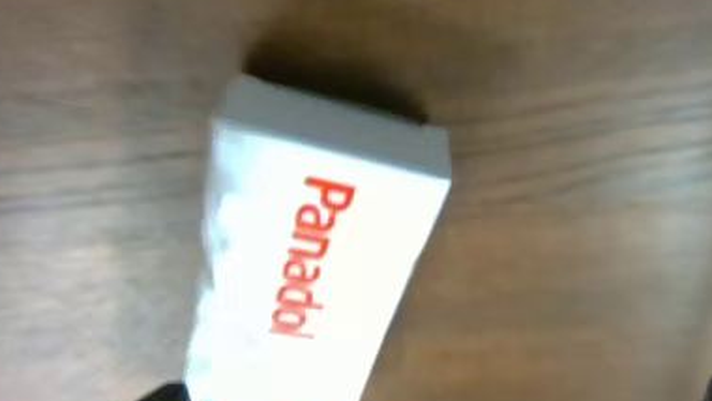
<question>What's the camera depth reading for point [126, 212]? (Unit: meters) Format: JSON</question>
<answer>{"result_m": 0.175}</answer>
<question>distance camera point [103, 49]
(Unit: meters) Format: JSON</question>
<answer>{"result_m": 0.149}</answer>
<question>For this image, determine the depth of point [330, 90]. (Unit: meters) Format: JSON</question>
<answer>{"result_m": 0.149}</answer>
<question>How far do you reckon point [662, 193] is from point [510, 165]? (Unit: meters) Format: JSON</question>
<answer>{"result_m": 0.045}</answer>
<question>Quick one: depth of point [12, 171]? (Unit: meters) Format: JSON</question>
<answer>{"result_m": 0.170}</answer>
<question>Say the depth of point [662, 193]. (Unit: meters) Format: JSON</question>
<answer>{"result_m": 0.159}</answer>
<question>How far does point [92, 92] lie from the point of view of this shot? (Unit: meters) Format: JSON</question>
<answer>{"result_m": 0.155}</answer>
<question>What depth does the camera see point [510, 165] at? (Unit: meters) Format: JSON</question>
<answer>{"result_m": 0.158}</answer>
